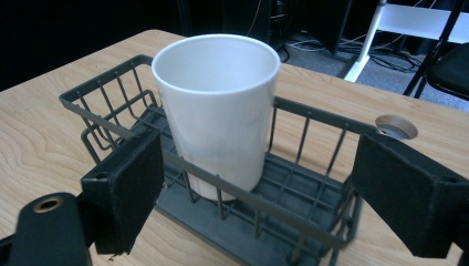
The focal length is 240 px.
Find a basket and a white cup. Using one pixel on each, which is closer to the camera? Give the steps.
Basket: at (289, 222), depth ≈ 11.9 cm
White cup: at (216, 69), depth ≈ 17.5 cm
Compare the depths: 11.9 < 17.5
Closer to the camera: basket
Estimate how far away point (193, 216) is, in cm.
20.8
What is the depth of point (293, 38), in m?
1.976
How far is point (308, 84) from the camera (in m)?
0.392
